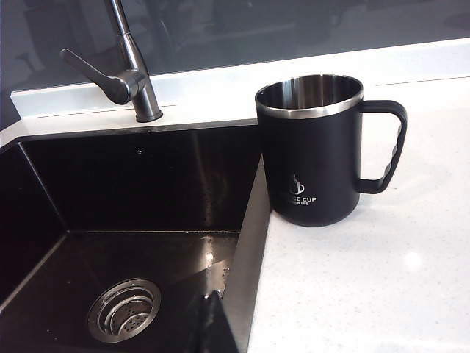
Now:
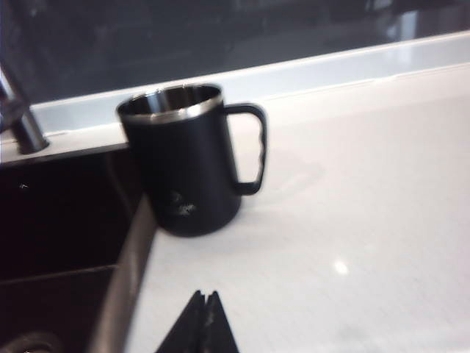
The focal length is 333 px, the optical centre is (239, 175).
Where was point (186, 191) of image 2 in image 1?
[309, 183]
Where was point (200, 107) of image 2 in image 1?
[340, 105]
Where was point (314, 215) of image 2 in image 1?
[440, 223]
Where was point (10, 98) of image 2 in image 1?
[135, 70]
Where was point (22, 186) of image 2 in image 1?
[138, 152]
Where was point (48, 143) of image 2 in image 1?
[162, 113]
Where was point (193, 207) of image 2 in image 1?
[315, 200]
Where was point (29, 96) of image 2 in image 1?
[148, 69]
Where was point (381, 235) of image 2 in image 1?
out of view
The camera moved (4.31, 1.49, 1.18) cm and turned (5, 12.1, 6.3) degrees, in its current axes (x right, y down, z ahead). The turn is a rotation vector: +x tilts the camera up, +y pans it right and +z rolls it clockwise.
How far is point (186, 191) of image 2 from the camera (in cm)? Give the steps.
In image 1: (309, 183)
Lens distortion: small
Corrected for the turn = (309, 183) rotated by (-5, -12.1, -6.3) degrees = (240, 208)
Disparity in x = 240 − 186 = 54 px
Pixels from centre = 240 − 239 = 1 px
Depth = (focal length × move right − pixels from centre × move ahead) ÷ disparity = (333 × 4.31 − 1 × 1.18) ÷ 54 = (1435.23 − 1.18) ÷ 54 = 1434.05 ÷ 54 = 26.6 cm
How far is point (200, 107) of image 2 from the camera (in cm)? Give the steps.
In image 1: (340, 105)
Lens distortion: small
Corrected for the turn = (340, 105) rotated by (-5, -12.1, -6.3) degrees = (260, 131)
Disparity in x = 260 − 200 = 60 px
Pixels from centre = 260 − 239 = 21 px
Depth = (focal length × move right − pixels from centre × move ahead) ÷ disparity = (333 × 4.31 − 21 × 1.18) ÷ 60 = (1435.23 − 24.78) ÷ 60 = 1410.45 ÷ 60 = 23.5 cm
